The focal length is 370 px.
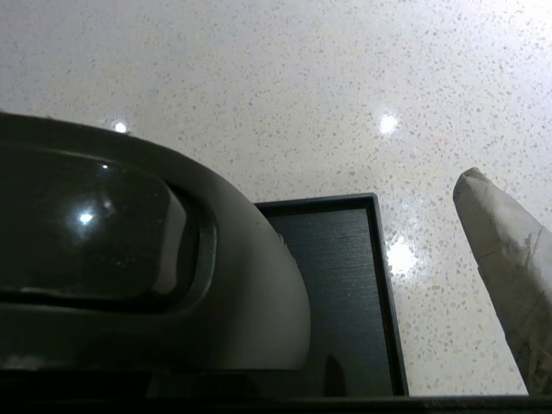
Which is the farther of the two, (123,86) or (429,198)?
(123,86)

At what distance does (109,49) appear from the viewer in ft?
1.28

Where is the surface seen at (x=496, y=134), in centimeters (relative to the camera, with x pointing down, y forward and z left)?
(-6.0, 29.7, -18.2)

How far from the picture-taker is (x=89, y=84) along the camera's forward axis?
0.37m

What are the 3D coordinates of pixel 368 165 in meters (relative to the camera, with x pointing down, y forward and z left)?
(-0.033, 0.298, -0.075)

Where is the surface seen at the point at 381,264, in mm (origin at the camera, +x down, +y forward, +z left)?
(41, 258, -75)

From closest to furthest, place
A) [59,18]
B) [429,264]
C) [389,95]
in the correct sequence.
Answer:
[429,264] < [389,95] < [59,18]

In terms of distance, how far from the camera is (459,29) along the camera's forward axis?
35.1 centimetres

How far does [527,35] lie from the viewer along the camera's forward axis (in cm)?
33.7

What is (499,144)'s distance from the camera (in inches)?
11.51

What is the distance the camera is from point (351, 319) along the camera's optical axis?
24.6cm

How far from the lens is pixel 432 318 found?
244 millimetres

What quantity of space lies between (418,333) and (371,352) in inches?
1.39

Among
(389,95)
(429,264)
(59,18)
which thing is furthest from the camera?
(59,18)

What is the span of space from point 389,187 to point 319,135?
7.4cm

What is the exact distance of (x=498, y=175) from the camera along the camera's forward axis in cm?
28.1

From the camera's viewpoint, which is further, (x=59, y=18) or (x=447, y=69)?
(x=59, y=18)

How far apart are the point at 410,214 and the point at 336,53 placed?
0.18 metres

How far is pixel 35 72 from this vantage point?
1.266 feet

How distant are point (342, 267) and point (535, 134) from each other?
19.6 cm

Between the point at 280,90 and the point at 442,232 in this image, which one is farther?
the point at 280,90

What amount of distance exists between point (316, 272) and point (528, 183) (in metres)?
0.18

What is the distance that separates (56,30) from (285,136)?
0.975ft
